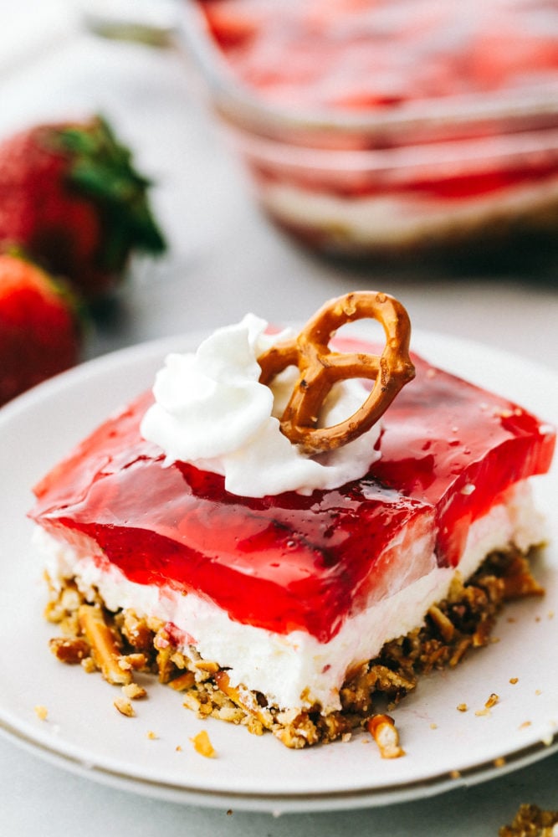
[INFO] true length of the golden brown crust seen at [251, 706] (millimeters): 96
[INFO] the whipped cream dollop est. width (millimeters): 46
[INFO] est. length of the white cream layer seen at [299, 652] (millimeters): 96
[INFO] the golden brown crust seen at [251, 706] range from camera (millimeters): 320
